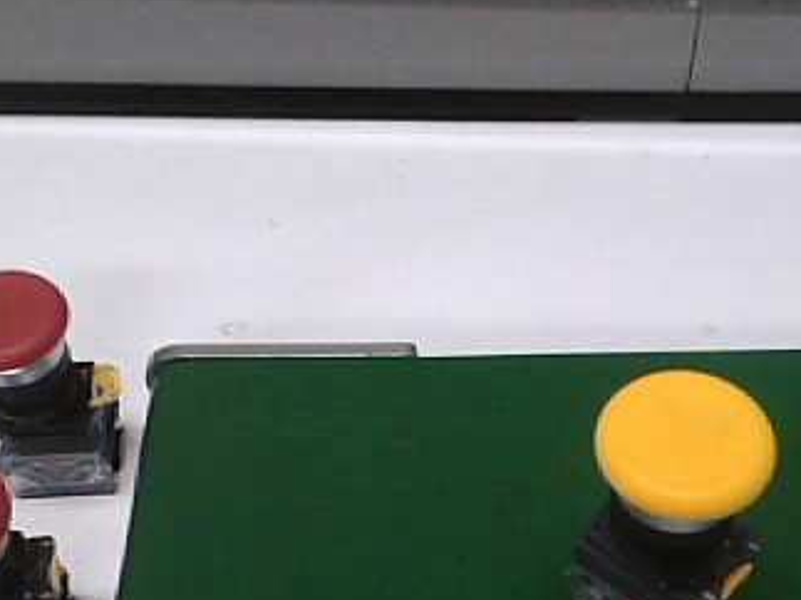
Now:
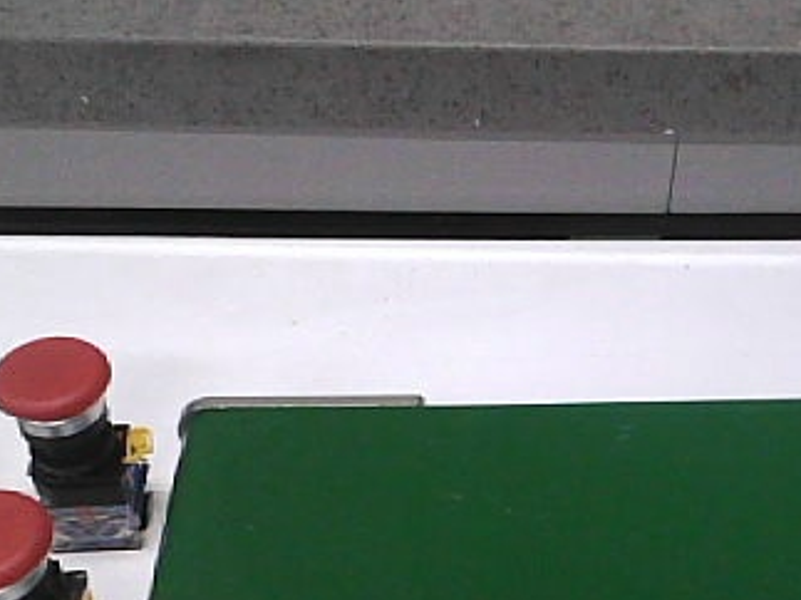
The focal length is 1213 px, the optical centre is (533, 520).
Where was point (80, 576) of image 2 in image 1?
[46, 543]
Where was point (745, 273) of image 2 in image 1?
[770, 164]
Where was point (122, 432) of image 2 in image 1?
[87, 371]
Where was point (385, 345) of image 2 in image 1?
[374, 251]
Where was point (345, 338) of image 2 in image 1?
[331, 242]
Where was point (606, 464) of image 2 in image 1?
hidden
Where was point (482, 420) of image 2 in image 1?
[481, 371]
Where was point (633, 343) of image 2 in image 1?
[646, 248]
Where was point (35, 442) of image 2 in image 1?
out of view
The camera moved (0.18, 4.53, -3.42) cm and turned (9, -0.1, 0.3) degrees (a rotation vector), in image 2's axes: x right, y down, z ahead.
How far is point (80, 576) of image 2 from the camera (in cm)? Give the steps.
In image 1: (46, 543)
Lens distortion: small
With the camera's turn undone = (46, 543) rotated by (-9, 0.1, -0.3) degrees = (41, 738)
Disparity in y = 738 - 576 = 162 px
Pixels from centre = 738 - 520 = 218 px
Depth = (focal length × move down - pixels from centre × move ahead) / disparity = (1213 × 4.53 - 218 × (-3.42)) / 162 = (5494.89 - (-745.56)) / 162 = 6240.45 / 162 = 38.5 cm
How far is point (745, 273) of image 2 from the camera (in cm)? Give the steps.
In image 1: (770, 164)
Lens distortion: small
With the camera's turn undone = (770, 164) rotated by (-9, 0.1, -0.3) degrees = (763, 362)
Disparity in y = 362 - 273 = 89 px
Pixels from centre = 362 - 520 = -158 px
Depth = (focal length × move down - pixels from centre × move ahead) / disparity = (1213 × 4.53 - (-158) × (-3.42)) / 89 = (5494.89 - 540.36) / 89 = 4954.53 / 89 = 55.7 cm
